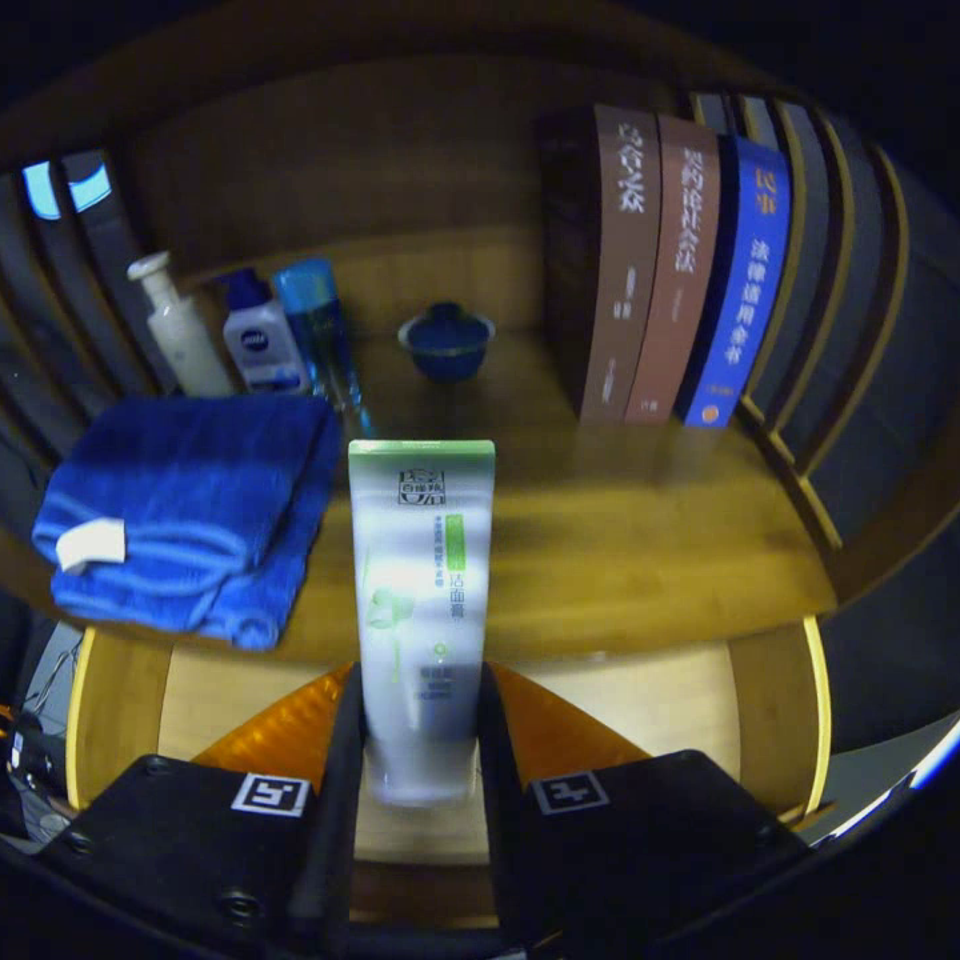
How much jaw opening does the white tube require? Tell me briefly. I'd say 3.3cm.
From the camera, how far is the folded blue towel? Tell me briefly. Close to 18.2cm.
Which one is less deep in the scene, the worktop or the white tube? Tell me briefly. The white tube is nearer.
